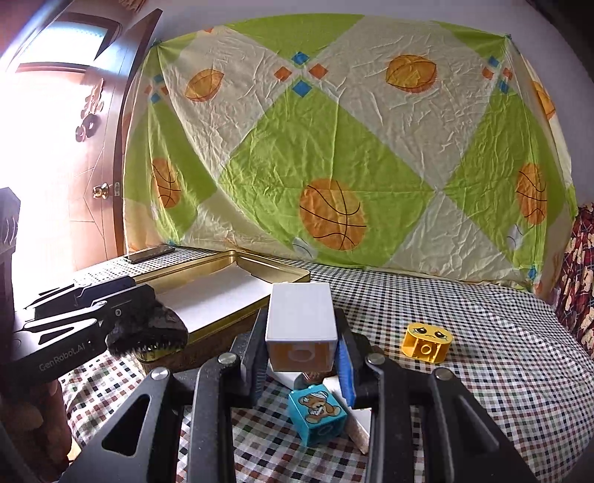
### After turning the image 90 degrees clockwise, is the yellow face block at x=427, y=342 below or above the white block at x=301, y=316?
Below.

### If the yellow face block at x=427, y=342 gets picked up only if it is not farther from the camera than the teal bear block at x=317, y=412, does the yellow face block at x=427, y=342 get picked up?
No.

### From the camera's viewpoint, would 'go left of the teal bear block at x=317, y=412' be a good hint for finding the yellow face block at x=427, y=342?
No.

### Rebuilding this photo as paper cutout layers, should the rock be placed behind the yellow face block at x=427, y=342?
No.

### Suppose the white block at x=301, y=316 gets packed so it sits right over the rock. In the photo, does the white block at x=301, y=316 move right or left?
Left.

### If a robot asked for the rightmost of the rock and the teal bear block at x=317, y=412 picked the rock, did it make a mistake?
Yes.

